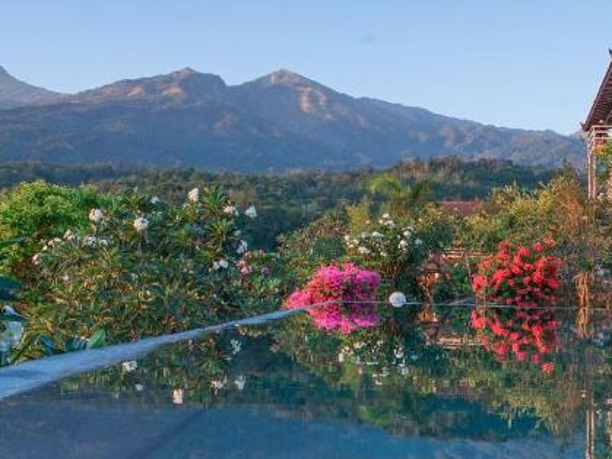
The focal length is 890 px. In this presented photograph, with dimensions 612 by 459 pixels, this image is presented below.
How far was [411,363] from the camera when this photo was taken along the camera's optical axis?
224 inches

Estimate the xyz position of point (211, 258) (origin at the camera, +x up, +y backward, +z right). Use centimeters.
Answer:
(-27, -918, -92)

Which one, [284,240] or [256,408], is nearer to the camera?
[256,408]

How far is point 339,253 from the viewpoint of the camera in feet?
47.5

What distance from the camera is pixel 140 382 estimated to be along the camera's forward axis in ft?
15.6

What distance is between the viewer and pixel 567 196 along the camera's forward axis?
14.6m

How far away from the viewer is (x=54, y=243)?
9.53 metres

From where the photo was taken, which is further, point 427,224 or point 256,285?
point 427,224

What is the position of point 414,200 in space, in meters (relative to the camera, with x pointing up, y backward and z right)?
(0.70, -21.78, 2.68)

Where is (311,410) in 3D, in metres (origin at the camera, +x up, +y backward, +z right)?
(-0.76, -3.89, 0.04)

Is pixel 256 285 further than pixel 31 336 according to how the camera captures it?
Yes

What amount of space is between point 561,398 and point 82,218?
1324 cm

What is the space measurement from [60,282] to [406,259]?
5.80 meters

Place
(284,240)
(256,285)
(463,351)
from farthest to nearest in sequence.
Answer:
(284,240)
(256,285)
(463,351)

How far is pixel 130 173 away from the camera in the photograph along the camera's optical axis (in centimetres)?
5162

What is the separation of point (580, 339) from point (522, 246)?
17.2 ft

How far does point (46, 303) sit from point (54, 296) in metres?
0.42

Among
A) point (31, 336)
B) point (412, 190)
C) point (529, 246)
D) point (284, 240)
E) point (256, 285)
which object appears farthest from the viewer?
point (412, 190)

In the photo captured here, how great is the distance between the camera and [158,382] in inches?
188

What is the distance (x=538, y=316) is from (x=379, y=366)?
244 inches

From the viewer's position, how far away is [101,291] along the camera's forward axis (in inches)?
337

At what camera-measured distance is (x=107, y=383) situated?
466 centimetres

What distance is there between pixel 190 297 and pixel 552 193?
8.17 m
